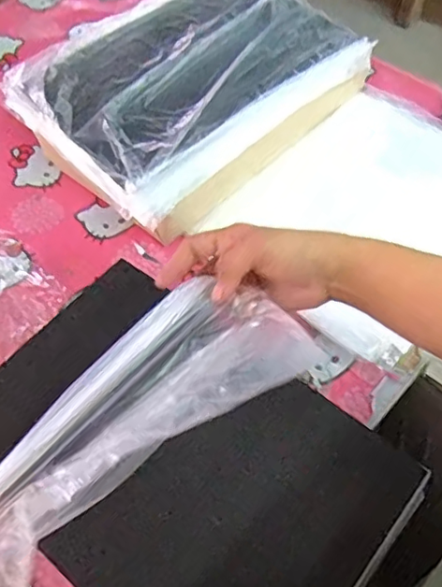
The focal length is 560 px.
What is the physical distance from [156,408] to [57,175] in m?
0.48

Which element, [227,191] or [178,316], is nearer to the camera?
[178,316]

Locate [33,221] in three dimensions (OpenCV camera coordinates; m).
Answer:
(-0.236, -0.090, 0.722)

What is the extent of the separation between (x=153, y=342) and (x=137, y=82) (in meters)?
0.40

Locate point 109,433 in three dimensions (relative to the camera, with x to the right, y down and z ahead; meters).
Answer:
(-0.076, 0.095, 0.385)

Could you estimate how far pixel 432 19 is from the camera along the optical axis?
198.8 centimetres

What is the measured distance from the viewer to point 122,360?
16.96 inches

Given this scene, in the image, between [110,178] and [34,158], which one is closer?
[110,178]

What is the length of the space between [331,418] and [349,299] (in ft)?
0.42

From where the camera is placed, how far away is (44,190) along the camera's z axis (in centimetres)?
75.4

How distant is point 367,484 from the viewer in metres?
0.49

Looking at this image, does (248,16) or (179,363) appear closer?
(179,363)

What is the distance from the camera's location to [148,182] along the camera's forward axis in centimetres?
61.3

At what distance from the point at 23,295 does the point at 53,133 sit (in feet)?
0.67

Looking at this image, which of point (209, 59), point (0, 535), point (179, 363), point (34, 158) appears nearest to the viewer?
point (0, 535)

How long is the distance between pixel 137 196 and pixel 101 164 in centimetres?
6.8

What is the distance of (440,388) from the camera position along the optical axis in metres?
0.61

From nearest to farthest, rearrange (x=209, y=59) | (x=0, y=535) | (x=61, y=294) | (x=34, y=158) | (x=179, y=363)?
(x=0, y=535)
(x=179, y=363)
(x=61, y=294)
(x=209, y=59)
(x=34, y=158)

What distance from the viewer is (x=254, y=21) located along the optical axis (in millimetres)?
740

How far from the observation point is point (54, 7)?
957mm

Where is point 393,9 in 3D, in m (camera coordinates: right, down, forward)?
(0.637, -1.047, 2.065)

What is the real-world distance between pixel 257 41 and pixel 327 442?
51.2 centimetres

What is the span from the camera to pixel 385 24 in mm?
2107
